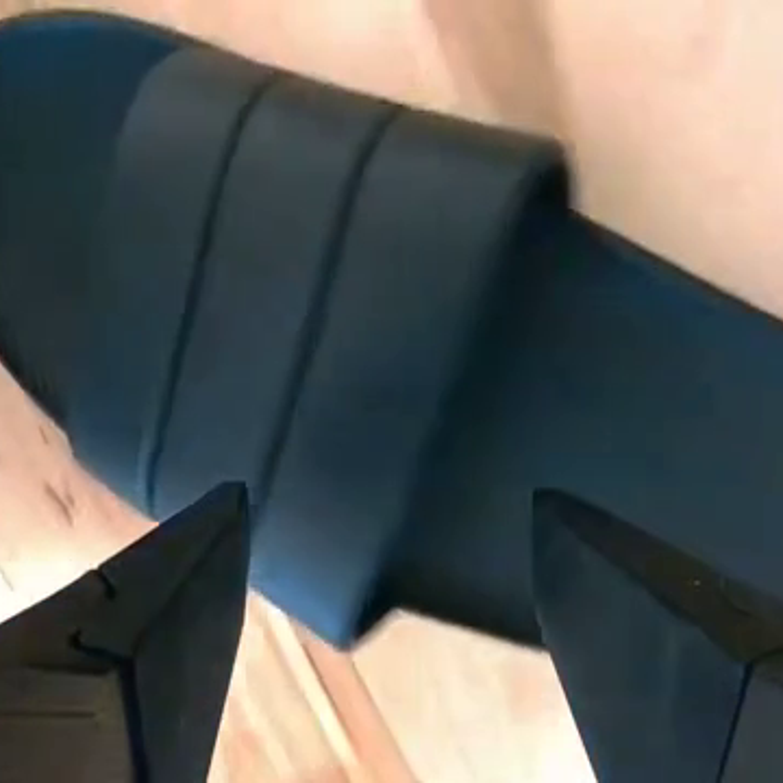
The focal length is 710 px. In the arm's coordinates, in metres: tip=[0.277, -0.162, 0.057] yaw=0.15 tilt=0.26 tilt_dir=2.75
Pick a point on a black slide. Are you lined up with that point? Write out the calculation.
Black slide: at (301, 296)
Going straight down, the gripper lands at: (427, 456)
Offset right in the image ≈ -0.026 m
Offset up in the image ≈ 0.032 m
Image right, in the arm's axes = (cos(yaw), sin(yaw)) = (cos(0.15), sin(0.15)) = (0.989, 0.149)
Image up, in the arm's axes = (-sin(yaw), cos(yaw)) = (-0.149, 0.989)
Move = offset right * image right + offset up * image up = -0.026 * (0.989, 0.149) + 0.032 * (-0.149, 0.989) = (-0.030, 0.028) m
Target = tip + move = (0.277, -0.162) + (-0.030, 0.028) = (0.247, -0.134) m
Distance to move = sqrt((-0.030)^2 + 0.028^2) = 0.041 m
Lined up (within 0.02 m)? 0.041 >= 0.02, so no
